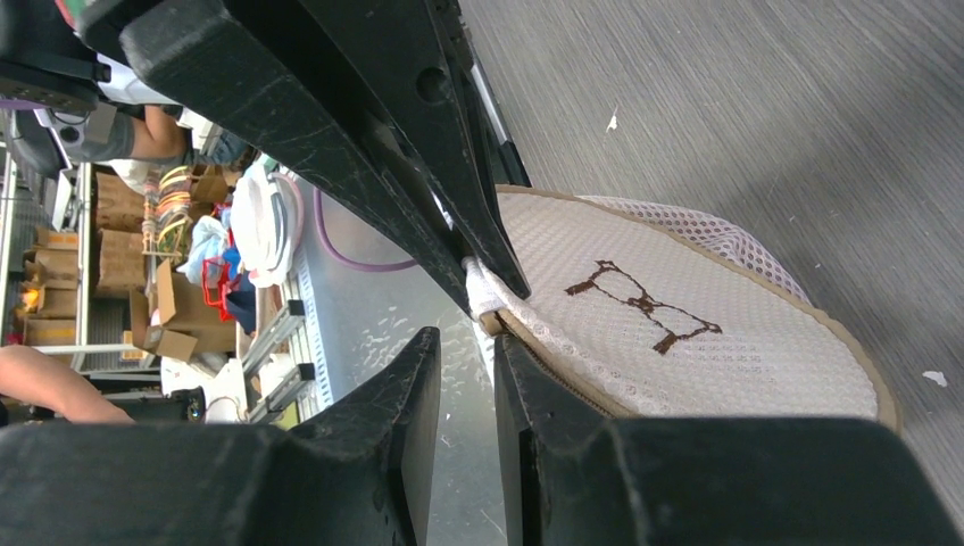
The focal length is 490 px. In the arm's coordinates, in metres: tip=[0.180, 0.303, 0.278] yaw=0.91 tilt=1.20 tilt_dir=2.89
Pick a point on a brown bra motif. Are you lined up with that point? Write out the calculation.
Brown bra motif: at (647, 306)
Spot straight below the gripper: (748, 345)
Offset right in the image ~ 0.022 m, ignoring height (the point only appears left of the landing spot because of the viewpoint)
Offset up in the image ~ 0.012 m
Image right, in the arm's axes = (cos(yaw), sin(yaw)) = (cos(0.91), sin(0.91)) = (0.614, 0.790)
Image up, in the arm's axes = (-sin(yaw), cos(yaw)) = (-0.790, 0.614)
Move = offset right * image right + offset up * image up = 0.022 * (0.614, 0.790) + 0.012 * (-0.790, 0.614) = (0.004, 0.025) m
Goal = tip + move = (0.180, 0.303) + (0.004, 0.025) = (0.184, 0.328) m
Length of the move = sqrt(0.004**2 + 0.025**2) = 0.025 m
Lined up (within 0.02 m)? 0.025 >= 0.02, so no
